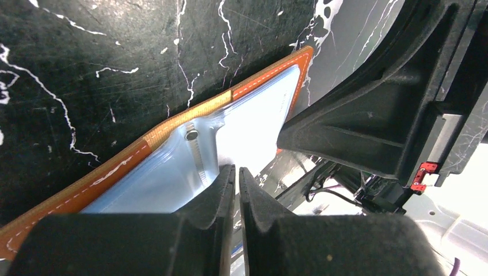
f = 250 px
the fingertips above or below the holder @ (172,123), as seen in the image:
Below.
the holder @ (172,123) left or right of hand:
Left.
